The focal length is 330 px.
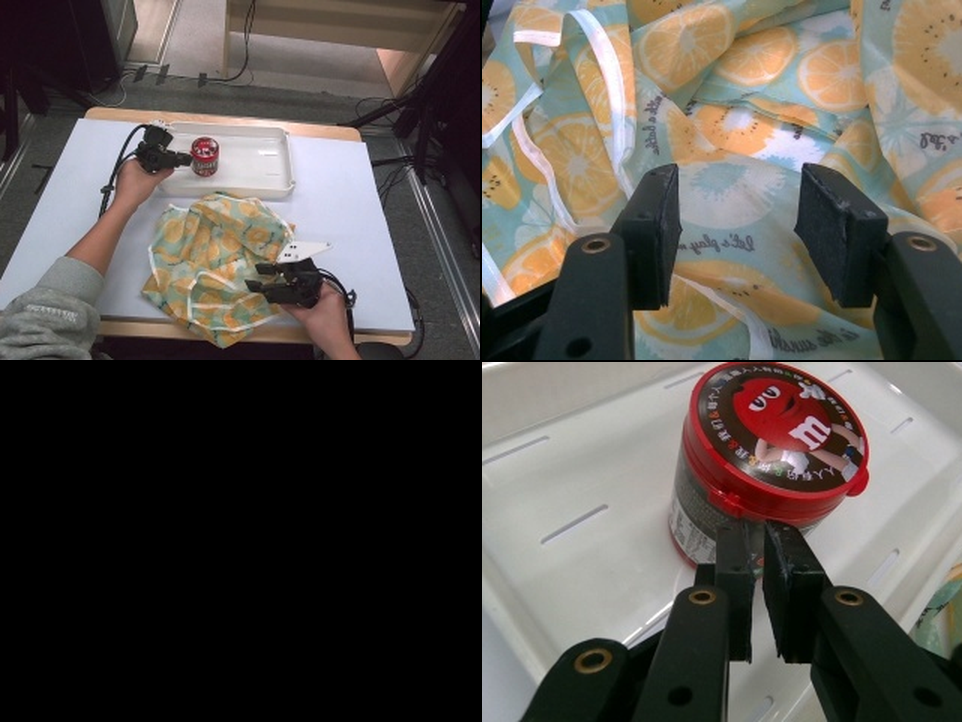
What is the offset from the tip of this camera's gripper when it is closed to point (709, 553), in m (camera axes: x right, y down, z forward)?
(-0.015, 0.003, 0.020)

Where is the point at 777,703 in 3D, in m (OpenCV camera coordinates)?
(0.025, 0.071, 0.142)

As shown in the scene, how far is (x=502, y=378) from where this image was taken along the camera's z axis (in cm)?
15.1

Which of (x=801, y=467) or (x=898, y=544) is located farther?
(x=898, y=544)

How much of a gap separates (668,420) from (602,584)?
0.110 metres

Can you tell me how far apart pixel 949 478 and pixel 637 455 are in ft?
0.704

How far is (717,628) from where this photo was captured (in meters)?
0.063

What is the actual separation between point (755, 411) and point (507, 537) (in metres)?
0.127

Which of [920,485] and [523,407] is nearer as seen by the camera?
[523,407]

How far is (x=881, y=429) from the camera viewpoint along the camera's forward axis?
240mm

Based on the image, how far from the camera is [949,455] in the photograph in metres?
0.241

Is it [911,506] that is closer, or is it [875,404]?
[911,506]

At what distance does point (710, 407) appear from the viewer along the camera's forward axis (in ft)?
0.321

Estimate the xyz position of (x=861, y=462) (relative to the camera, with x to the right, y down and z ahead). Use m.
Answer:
(0.046, -0.027, 0.108)

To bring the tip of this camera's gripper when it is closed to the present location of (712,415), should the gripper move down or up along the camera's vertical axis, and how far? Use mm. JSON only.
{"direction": "up", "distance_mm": 40}

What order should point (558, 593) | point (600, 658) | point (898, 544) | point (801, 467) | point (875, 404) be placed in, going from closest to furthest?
1. point (600, 658)
2. point (801, 467)
3. point (558, 593)
4. point (898, 544)
5. point (875, 404)

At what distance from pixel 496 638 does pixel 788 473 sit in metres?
0.133

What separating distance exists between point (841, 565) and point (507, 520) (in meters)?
0.172

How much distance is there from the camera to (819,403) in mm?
109

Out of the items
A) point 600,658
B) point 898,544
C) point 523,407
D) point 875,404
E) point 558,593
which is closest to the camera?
point 600,658

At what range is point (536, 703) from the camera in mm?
50

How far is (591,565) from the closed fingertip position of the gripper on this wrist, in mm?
82

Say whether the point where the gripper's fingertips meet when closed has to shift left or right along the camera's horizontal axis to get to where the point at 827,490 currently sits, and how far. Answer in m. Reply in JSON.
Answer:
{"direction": "right", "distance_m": 0.020}

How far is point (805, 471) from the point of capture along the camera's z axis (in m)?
0.093

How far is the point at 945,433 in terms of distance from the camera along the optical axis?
0.253 m

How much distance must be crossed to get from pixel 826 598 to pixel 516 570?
13.6cm

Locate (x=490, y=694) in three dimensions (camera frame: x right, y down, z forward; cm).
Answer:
(-8.9, 5.9, 12.5)
